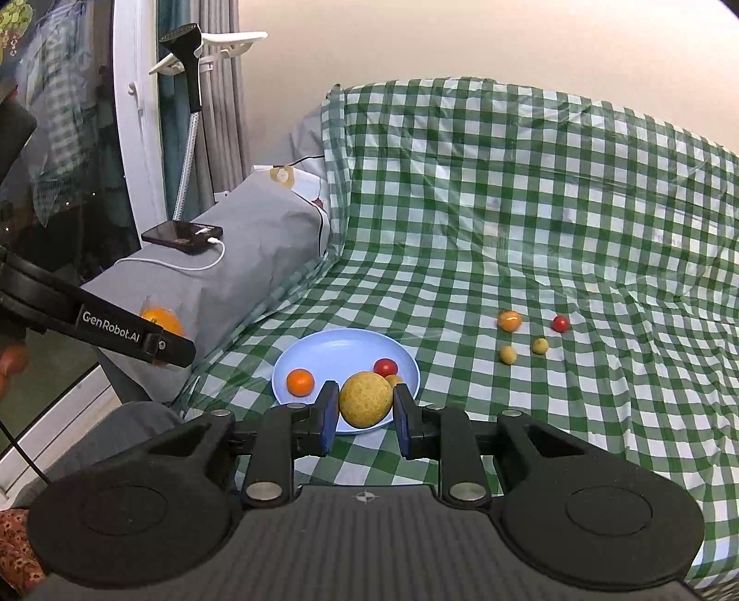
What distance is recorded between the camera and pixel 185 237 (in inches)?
18.96

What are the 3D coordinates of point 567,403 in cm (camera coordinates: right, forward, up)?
(28.2, 41.7, -13.3)

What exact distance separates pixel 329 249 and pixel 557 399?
0.549m

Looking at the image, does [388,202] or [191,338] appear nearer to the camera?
[191,338]

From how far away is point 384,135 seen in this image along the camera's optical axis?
732 mm

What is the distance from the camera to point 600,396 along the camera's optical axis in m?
0.418

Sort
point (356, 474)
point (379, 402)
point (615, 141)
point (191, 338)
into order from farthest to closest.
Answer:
point (615, 141) > point (191, 338) > point (356, 474) > point (379, 402)

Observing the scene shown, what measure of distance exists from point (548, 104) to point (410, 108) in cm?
32.2

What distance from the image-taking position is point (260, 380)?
0.465 meters

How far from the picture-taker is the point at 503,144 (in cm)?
65.5

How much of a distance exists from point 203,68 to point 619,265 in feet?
3.779

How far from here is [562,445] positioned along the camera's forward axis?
0.233ft

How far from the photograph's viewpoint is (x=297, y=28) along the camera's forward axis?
0.806 meters

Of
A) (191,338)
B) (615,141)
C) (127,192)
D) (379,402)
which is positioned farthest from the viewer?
(127,192)

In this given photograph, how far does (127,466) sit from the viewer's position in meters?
0.054

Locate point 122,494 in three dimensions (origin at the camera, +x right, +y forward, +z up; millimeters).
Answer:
(-46, 46, -35)

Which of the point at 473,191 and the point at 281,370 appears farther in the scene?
the point at 473,191

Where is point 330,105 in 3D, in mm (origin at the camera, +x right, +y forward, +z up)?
(-92, 744, 503)

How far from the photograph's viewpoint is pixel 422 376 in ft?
1.581

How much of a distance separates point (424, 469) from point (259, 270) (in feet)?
1.346

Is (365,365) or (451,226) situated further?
(451,226)

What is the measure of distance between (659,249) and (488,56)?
0.635m

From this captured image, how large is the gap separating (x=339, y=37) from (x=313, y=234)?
0.650 metres
